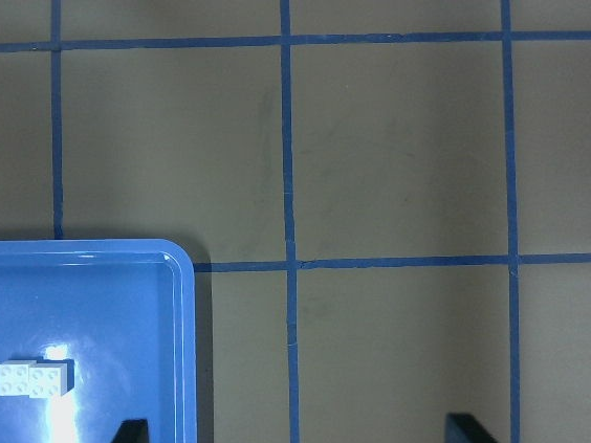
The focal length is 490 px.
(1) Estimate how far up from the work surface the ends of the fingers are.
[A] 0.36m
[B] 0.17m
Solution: [A] 0.36m
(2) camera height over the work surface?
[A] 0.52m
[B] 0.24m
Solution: [A] 0.52m
